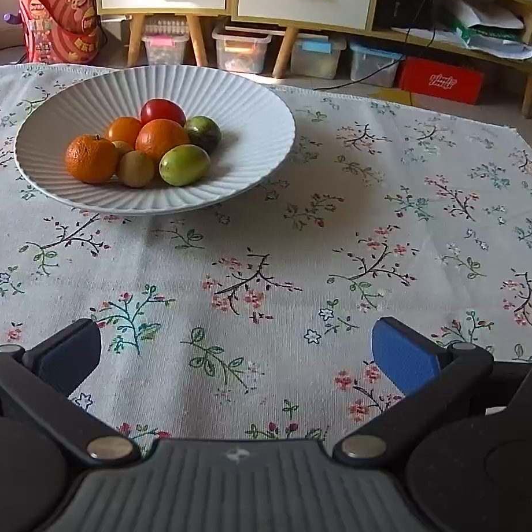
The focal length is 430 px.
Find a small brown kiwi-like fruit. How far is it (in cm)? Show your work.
Position in the image: (136, 169)
Edges: (119, 162), (154, 177)
Span in pixels = sqrt((154 - 119)^2 + (177 - 162)^2) = 38 px
Physical span ≈ 2.5 cm
Distance = focal length * physical span / span in pixels = 430 * 2.5 / 38 = 28.3 cm
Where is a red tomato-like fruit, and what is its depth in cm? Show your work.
Position in the image: (163, 111)
Edges: (140, 111), (183, 111)
Span in pixels = 183 - 140 = 43 px
Physical span ≈ 3.4 cm
Distance = focal length * physical span / span in pixels = 430 * 3.4 / 43 = 34.0 cm
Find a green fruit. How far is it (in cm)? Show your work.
Position in the image: (183, 165)
Edges: (160, 173), (209, 156)
Span in pixels = sqrt((209 - 160)^2 + (173 - 156)^2) = 52 px
Physical span ≈ 3.4 cm
Distance = focal length * physical span / span in pixels = 430 * 3.4 / 52 = 28.1 cm
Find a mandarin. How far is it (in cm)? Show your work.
Position in the image: (91, 159)
Edges: (85, 183), (97, 136)
Span in pixels = sqrt((97 - 85)^2 + (183 - 136)^2) = 49 px
Physical span ≈ 3.2 cm
Distance = focal length * physical span / span in pixels = 430 * 3.2 / 49 = 28.1 cm
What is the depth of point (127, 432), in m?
0.176
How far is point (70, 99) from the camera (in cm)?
33.9
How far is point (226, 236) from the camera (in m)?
0.277
